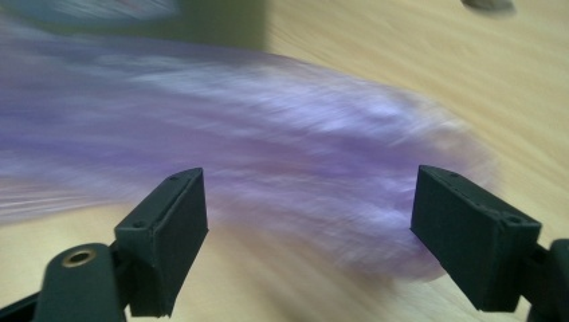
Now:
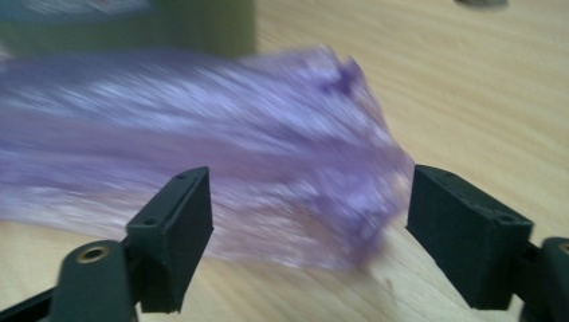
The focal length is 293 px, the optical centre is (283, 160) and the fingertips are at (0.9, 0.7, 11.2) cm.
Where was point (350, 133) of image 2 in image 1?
[364, 131]
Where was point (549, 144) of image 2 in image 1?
[541, 156]
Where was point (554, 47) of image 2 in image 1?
[555, 59]
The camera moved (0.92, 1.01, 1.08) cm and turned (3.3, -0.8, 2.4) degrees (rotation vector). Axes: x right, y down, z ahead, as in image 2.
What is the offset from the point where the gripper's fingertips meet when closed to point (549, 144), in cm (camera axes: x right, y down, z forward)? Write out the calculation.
In image 1: (541, 156)
Lens distortion: small
Without the rotation = (541, 156) rotated by (-3.3, 0.8, -2.4) degrees = (548, 162)
Disparity in y = 162 - 144 = 18 px
Pixels from centre = 162 - 160 = 2 px
Depth = (focal length * move down - pixels from centre * move ahead) / disparity = (293 * 1.01 - 2 * 1.08) / 18 = (295.93 - 2.16) / 18 = 293.77 / 18 = 16.3 cm
Right of the camera = (x - centre x) * depth / focal length = (549 - 283) * 16.3 / 293 = 14.8 cm
Down from the camera = (y - centre y) * depth / focal length = (144 - 160) * 16.3 / 293 = -0.9 cm
From the fingertips = (right, down, depth) - fingertips = (14.8, -0.9, 16.3) - (0.9, 0.7, 11.2) = (13.9, -1.6, 5.1) cm
Between the fingers? no
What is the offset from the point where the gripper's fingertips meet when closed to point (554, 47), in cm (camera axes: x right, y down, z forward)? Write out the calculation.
In image 1: (555, 59)
Lens distortion: small
Without the rotation = (555, 59) rotated by (-3.3, 0.8, -2.4) degrees = (553, 65)
Disparity in y = 65 - 47 = 18 px
Pixels from centre = 65 - 160 = -95 px
Depth = (focal length * move down - pixels from centre * move ahead) / disparity = (293 * 1.01 - (-95) * 1.08) / 18 = (295.93 - (-102.6)) / 18 = 398.53 / 18 = 22.1 cm
Right of the camera ~ 20.6 cm
Down from the camera ~ -8.7 cm
From the fingertips = (right, down, depth) - fingertips = (20.6, -8.7, 22.1) - (0.9, 0.7, 11.2) = (19.7, -9.4, 10.9) cm
Between the fingers? no
